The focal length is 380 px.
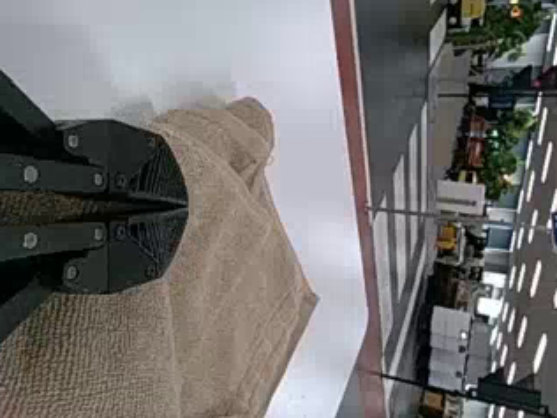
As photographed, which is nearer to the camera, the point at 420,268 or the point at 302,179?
the point at 302,179

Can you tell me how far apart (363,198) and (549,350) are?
5923mm

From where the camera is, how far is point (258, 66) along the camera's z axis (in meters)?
0.34

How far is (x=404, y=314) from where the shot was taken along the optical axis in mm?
6299

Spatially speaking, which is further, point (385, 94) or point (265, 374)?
point (385, 94)

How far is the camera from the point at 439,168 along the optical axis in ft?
26.79

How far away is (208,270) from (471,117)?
44.544 feet

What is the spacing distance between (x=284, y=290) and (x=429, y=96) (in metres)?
6.47

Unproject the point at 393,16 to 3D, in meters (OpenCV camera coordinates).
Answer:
(1.186, -1.973, 3.787)

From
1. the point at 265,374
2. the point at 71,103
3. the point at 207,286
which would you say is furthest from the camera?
the point at 265,374

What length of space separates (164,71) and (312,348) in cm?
40.4

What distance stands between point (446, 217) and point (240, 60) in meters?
3.23

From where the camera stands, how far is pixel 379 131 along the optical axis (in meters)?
3.76

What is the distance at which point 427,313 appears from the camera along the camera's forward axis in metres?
8.14

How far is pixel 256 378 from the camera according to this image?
36.5 centimetres

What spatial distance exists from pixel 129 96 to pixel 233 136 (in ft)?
0.24

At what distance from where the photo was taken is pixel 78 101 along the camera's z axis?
20.4 cm

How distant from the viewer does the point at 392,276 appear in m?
5.01

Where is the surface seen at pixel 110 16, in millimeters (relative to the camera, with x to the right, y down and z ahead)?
(-91, -104, 214)

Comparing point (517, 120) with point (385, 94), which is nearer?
point (385, 94)

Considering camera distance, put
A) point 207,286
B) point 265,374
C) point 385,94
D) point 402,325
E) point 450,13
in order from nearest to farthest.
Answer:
point 207,286 < point 265,374 < point 385,94 < point 402,325 < point 450,13

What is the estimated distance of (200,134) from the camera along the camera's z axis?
0.845 ft

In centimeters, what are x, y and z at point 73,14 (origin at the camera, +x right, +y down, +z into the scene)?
(-10.1, -9.6, 19.8)
